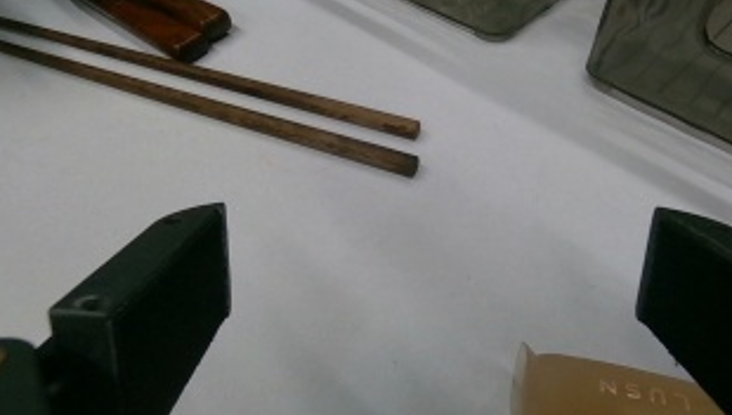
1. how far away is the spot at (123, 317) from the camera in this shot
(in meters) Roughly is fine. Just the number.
0.06
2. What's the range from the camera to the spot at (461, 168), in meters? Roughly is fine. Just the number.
0.18
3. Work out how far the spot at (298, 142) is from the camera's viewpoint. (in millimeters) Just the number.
191
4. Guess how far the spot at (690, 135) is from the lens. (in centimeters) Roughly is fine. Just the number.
18
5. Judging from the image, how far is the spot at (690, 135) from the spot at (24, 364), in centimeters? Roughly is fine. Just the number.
20
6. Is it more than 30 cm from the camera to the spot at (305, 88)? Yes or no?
no
